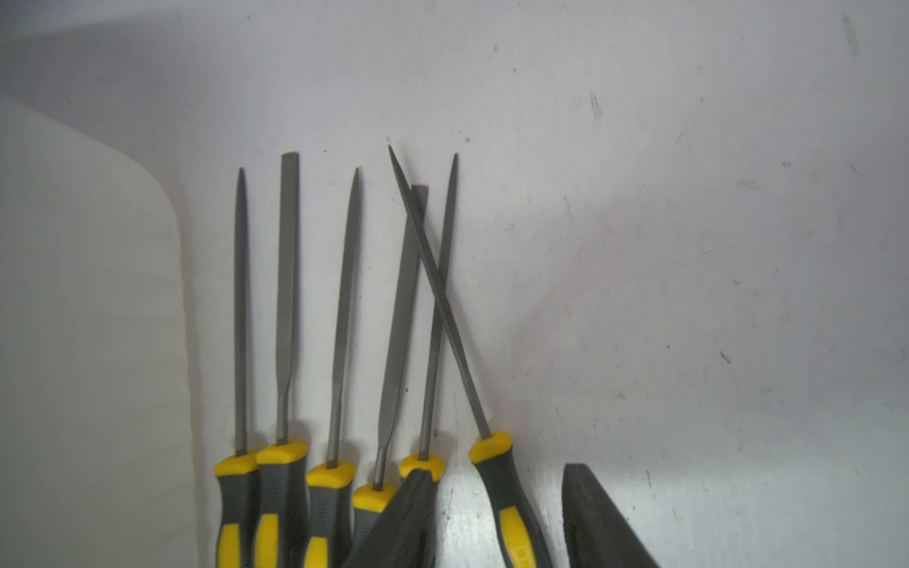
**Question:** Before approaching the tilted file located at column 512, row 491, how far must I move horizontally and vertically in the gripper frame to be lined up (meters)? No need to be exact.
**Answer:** 0.01 to the right / 0.03 down

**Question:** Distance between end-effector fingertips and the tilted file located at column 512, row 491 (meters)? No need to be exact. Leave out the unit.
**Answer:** 0.03

